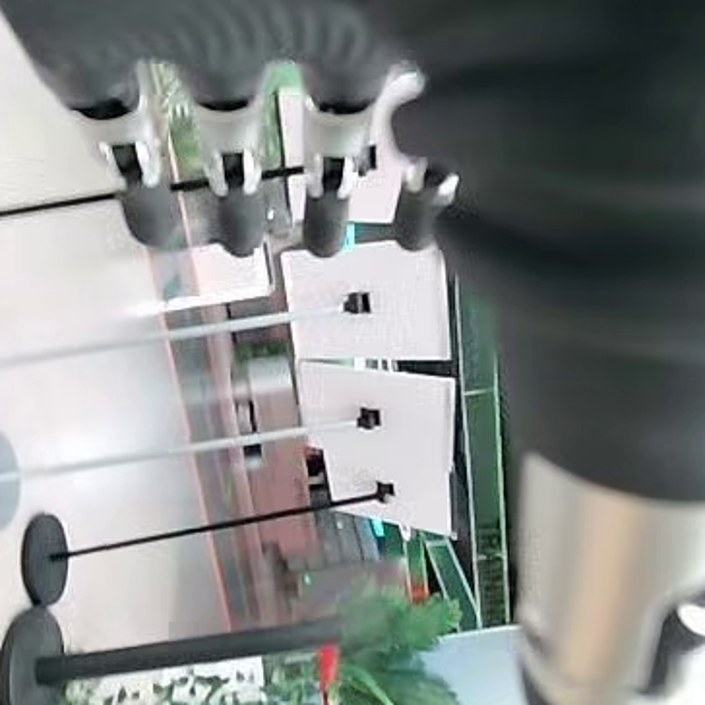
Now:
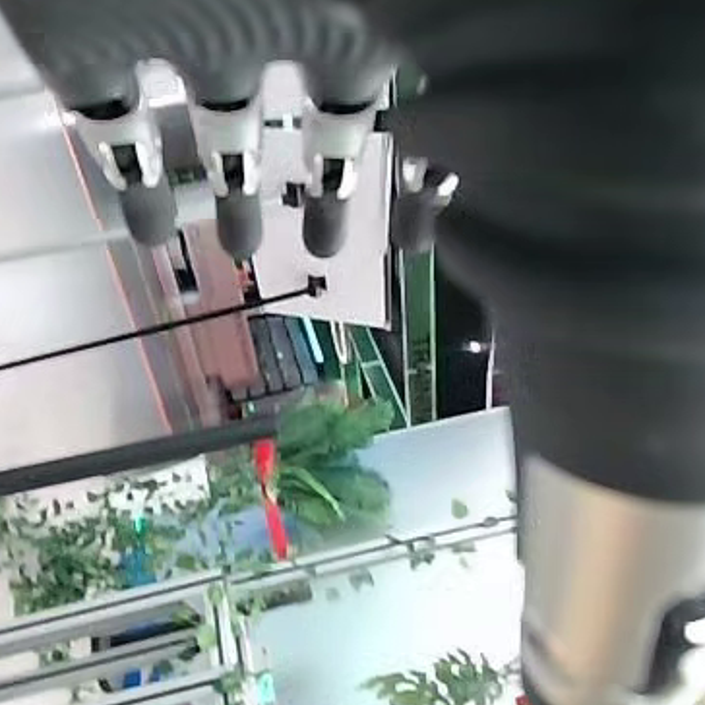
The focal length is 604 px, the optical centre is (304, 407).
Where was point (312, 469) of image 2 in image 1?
[373, 671]
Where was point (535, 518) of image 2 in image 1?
on the gripper
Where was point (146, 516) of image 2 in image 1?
out of view
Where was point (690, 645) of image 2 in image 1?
on the gripper
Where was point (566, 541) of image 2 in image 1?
on the gripper
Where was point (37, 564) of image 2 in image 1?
out of view
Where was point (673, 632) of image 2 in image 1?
on the gripper
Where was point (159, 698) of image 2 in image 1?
out of view
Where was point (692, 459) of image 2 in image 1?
on the gripper
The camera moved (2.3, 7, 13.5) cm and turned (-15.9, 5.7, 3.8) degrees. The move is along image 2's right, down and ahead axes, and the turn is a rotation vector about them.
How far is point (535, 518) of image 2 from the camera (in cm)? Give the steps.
Match in image 1: it moves with the camera, so can't triangulate
Depth by eye ~ 9.3 cm
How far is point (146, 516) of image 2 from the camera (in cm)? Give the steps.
Match in image 1: out of view, so can't triangulate
Depth by eye ~ 136.2 cm
